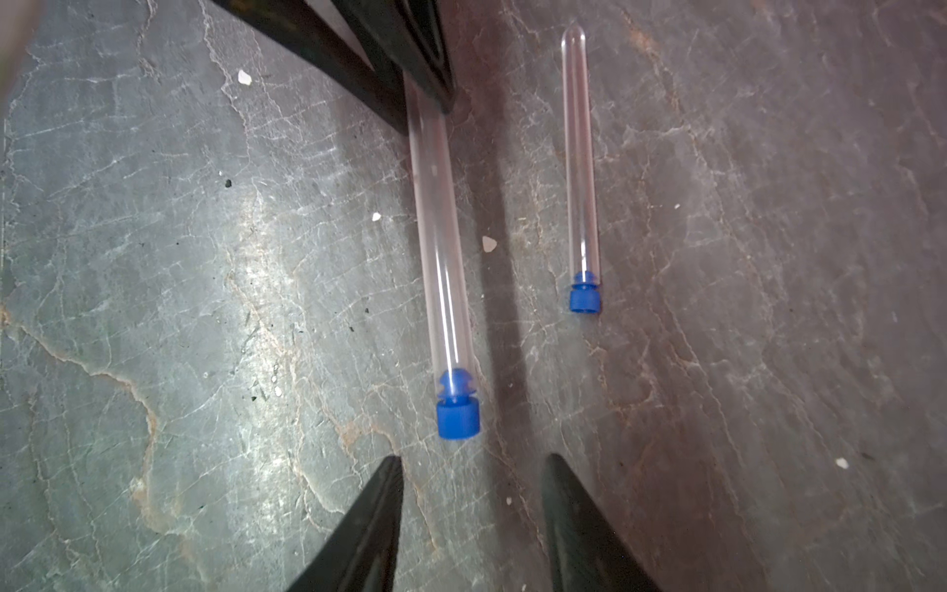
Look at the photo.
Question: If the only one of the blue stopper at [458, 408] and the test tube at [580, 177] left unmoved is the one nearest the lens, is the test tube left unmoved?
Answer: no

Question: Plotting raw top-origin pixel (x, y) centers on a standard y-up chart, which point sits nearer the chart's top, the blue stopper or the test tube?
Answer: the blue stopper

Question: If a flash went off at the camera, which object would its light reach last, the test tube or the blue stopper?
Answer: the test tube

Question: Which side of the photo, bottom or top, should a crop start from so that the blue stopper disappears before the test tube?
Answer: bottom

